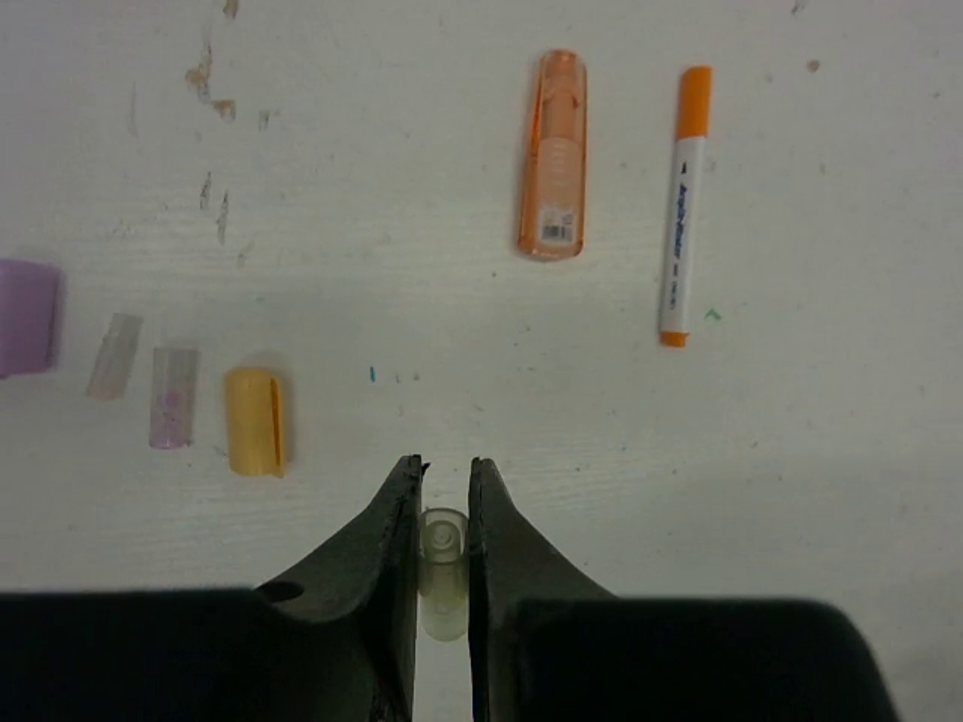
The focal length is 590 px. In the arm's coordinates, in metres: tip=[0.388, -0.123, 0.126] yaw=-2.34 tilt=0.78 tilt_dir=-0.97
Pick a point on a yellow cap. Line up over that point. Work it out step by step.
Yellow cap: at (256, 409)
Going straight down, the gripper lands at: (420, 401)
Offset right in the picture ≈ -0.064 m
Offset up in the picture ≈ 0.001 m
Picture right, in the arm's axes = (cos(yaw), sin(yaw)) = (cos(-2.34), sin(-2.34)) = (-0.696, -0.718)
Picture up, in the arm's axes = (-sin(yaw), cos(yaw)) = (0.718, -0.696)
Move = offset right × picture right + offset up × picture up = -0.064 × (-0.696, -0.718) + 0.001 × (0.718, -0.696) = (0.045, 0.045) m
Goal = tip + move = (0.388, -0.123) + (0.045, 0.045) = (0.433, -0.078) m
Distance to move = √(0.045² + 0.045²) = 0.064 m
Lined up before moving (within 0.02 m)? 0.064 ≥ 0.02, so no
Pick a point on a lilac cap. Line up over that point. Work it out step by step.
Lilac cap: at (27, 285)
Going straight down, the gripper lands at: (420, 401)
Offset right in the picture ≈ -0.141 m
Offset up in the picture ≈ 0.047 m
Picture right, in the arm's axes = (cos(yaw), sin(yaw)) = (cos(-2.34), sin(-2.34)) = (-0.696, -0.718)
Picture up, in the arm's axes = (-sin(yaw), cos(yaw)) = (0.718, -0.696)
Move = offset right × picture right + offset up × picture up = -0.141 × (-0.696, -0.718) + 0.047 × (0.718, -0.696) = (0.132, 0.069) m
Goal = tip + move = (0.388, -0.123) + (0.132, 0.069) = (0.520, -0.054) m
Distance to move = √(0.132² + 0.069²) = 0.149 m
Lined up before moving (within 0.02 m)? 0.149 ≥ 0.02, so no
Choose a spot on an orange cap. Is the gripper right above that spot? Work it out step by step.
Orange cap: at (697, 78)
Going straight down, the gripper lands at: (420, 401)
Offset right in the picture ≈ 0.120 m
Offset up in the picture ≈ 0.142 m
Picture right, in the arm's axes = (cos(yaw), sin(yaw)) = (cos(-2.34), sin(-2.34)) = (-0.696, -0.718)
Picture up, in the arm's axes = (-sin(yaw), cos(yaw)) = (0.718, -0.696)
Move = offset right × picture right + offset up × picture up = 0.120 × (-0.696, -0.718) + 0.142 × (0.718, -0.696) = (0.018, -0.185) m
Goal = tip + move = (0.388, -0.123) + (0.018, -0.185) = (0.406, -0.308) m
Distance to move = √(0.018² + (-0.185)²) = 0.186 m
Lined up (within 0.02 m)? 0.186 ≥ 0.02, so no
